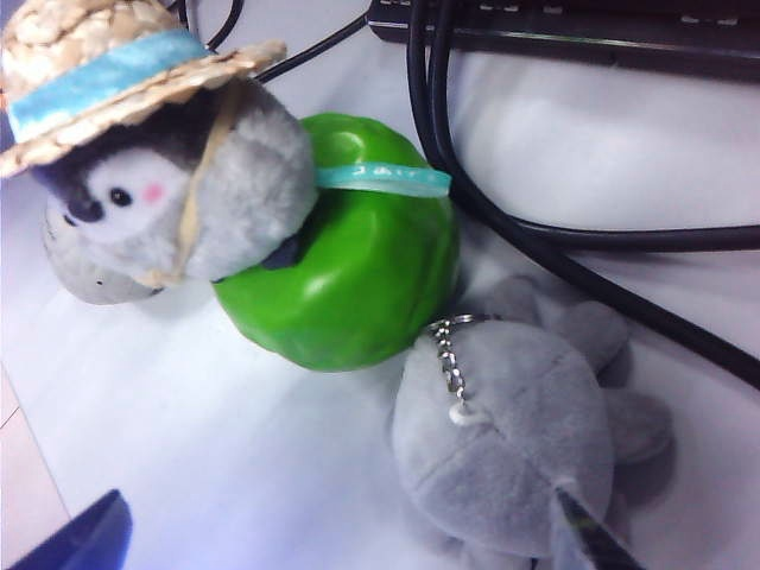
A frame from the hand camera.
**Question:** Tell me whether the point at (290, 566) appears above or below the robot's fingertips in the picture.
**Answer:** below

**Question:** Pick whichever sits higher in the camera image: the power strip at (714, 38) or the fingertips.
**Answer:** the power strip at (714, 38)

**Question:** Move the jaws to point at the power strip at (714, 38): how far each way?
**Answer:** 0.105 m to the right, then 0.059 m up

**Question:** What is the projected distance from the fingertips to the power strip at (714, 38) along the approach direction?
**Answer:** approx. 0.118 m

